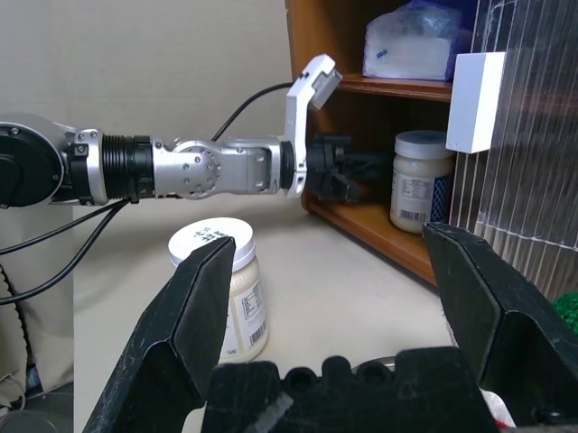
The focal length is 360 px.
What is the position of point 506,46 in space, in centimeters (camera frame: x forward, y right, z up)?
(20.0, 12.5, 9.6)

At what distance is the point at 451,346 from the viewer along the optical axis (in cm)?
6.2

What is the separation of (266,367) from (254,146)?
0.886 feet

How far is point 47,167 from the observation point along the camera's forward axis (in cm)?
25.2

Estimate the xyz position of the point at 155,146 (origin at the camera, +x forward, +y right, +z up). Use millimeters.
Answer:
(290, -105, 57)

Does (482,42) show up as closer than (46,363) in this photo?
Yes

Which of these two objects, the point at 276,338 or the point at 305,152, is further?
the point at 305,152

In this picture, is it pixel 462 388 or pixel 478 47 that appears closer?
pixel 462 388

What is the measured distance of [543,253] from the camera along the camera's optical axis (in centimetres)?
20.4

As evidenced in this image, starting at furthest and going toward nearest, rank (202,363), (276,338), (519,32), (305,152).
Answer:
(305,152) → (276,338) → (519,32) → (202,363)

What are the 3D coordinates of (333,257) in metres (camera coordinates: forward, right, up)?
(0.348, 0.047, -0.040)

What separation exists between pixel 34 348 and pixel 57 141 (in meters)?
1.143

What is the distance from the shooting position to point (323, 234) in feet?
1.284

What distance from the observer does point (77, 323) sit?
10.29 inches

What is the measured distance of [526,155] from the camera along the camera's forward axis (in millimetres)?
202

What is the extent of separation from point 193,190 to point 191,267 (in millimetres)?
231

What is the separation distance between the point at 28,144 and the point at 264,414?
0.873 feet

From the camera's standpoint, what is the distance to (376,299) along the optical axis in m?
0.288

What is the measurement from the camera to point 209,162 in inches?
11.87

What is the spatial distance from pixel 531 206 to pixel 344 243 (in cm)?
19.0

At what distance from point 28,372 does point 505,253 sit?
4.494 feet

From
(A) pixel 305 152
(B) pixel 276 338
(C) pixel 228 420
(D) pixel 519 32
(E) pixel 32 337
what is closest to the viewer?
(C) pixel 228 420

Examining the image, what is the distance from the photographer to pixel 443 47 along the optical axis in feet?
0.919
